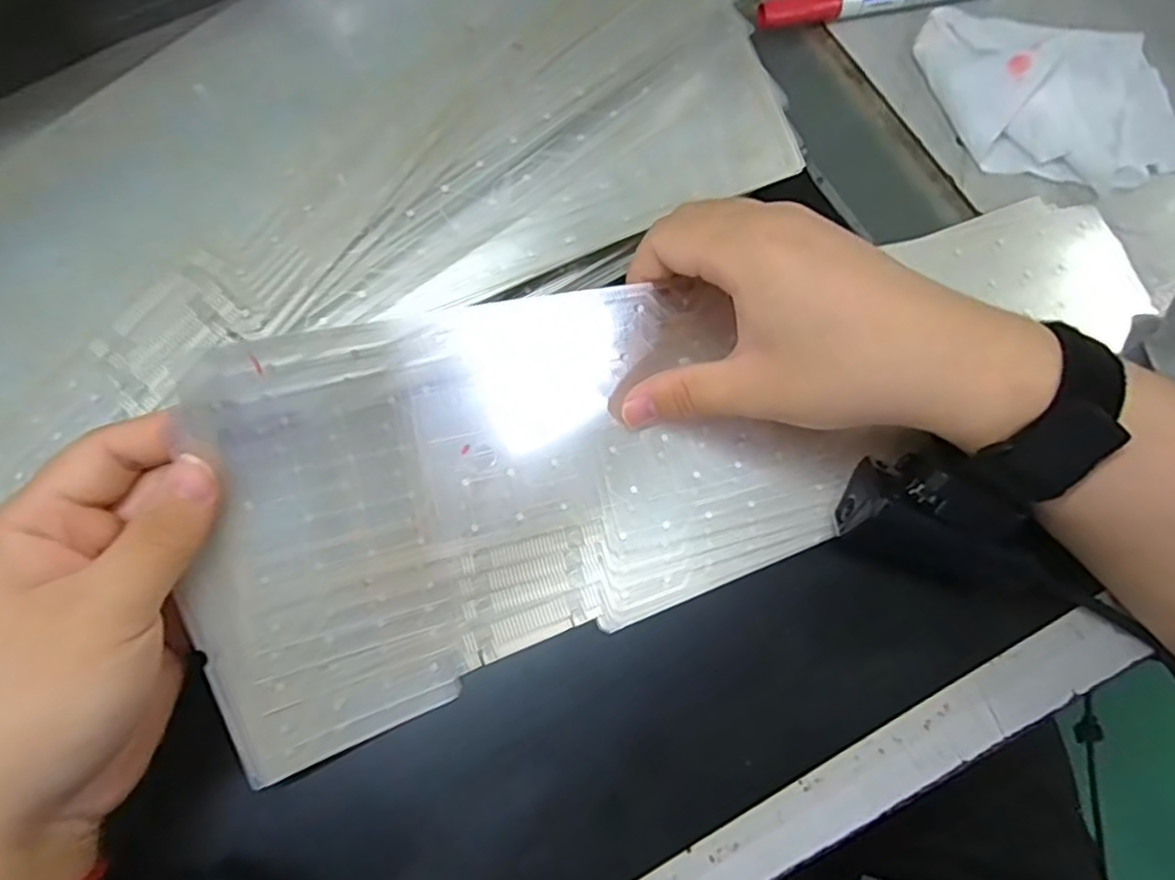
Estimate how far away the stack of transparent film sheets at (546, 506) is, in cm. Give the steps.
Opposite edges: (231, 740), (914, 439)
Physical size ~ 29.2 cm
Apparent size = sqrt((914 - 231)**2 + (740 - 439)**2) = 746 px
Focal length ~ 650 px
Distance from the camera = focal length * physical size / apparent size = 650 * 29.2 / 746 = 25.4 cm
